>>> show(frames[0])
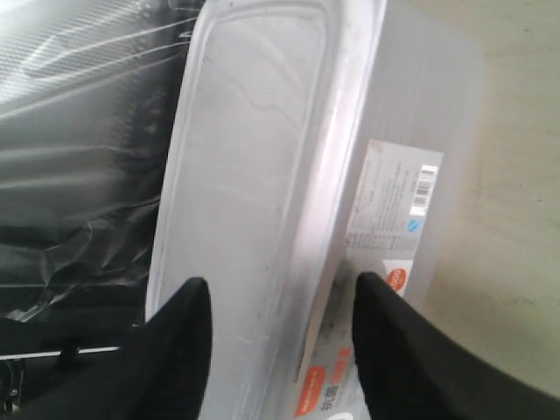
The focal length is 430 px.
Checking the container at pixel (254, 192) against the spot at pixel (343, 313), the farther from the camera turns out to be the container at pixel (254, 192).
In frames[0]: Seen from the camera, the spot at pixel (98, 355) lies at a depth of 260 mm.
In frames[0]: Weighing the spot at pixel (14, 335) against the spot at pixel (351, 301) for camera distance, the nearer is the spot at pixel (351, 301).
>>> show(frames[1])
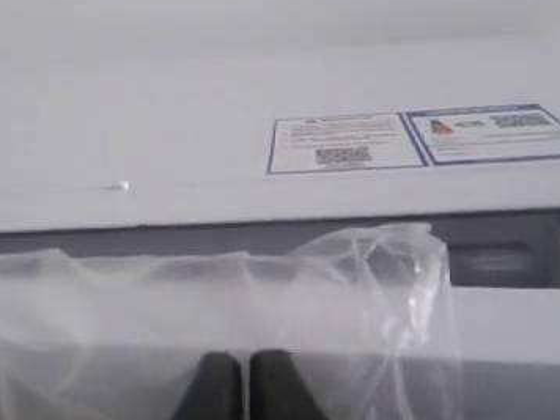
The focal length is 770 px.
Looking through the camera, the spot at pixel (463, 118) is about 260 mm away.
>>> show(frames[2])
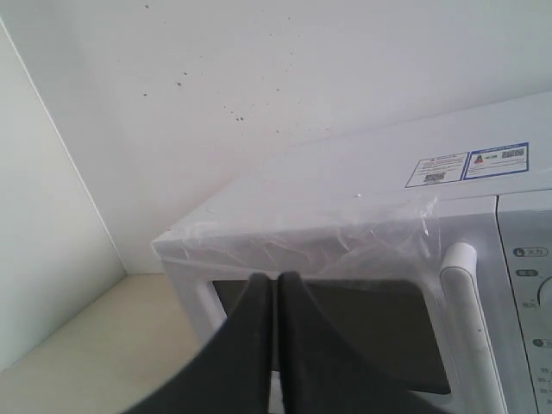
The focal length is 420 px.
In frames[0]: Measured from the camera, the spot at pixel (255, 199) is 146 mm away.
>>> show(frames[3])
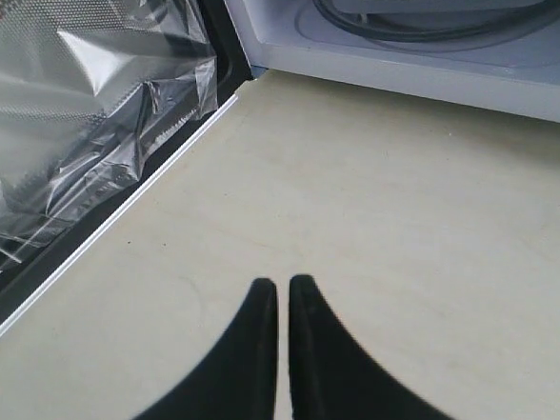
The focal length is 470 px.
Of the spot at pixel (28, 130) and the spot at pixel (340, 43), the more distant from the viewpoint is the spot at pixel (340, 43).
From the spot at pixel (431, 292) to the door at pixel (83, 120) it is 284 mm.
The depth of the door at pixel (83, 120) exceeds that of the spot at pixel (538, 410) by 116 mm.
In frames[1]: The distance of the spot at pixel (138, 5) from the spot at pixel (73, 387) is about 348 mm.
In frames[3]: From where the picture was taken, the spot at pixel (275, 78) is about 488 mm away.
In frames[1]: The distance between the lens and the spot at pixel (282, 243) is 185 mm.
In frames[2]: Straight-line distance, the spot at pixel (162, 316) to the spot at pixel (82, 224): 343 mm.
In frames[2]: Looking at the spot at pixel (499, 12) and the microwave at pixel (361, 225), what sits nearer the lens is the microwave at pixel (361, 225).
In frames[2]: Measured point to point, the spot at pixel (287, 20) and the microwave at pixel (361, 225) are 390 mm apart.
